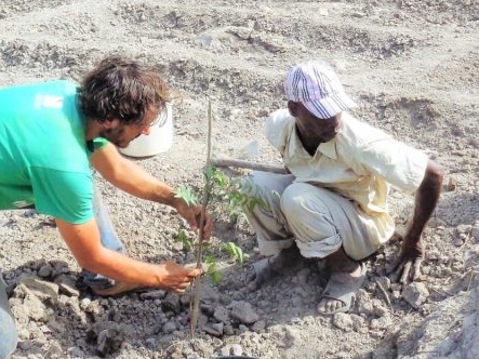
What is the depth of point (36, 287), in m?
3.247
